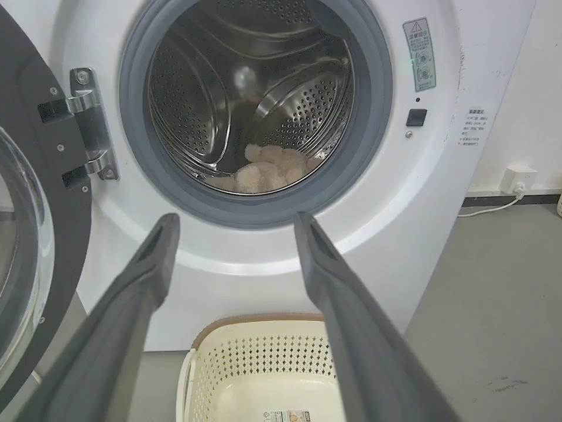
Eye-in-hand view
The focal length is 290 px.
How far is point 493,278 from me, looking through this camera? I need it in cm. About 83.0 centimetres from the camera.
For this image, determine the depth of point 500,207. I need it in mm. Its depth is about 1133 millimetres.
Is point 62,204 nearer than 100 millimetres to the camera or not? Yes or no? No.
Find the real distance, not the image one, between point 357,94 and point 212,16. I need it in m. Straight line: 0.213 metres.
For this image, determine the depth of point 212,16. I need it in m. Its depth is about 0.349 metres.
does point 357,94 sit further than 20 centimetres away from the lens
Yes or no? Yes.
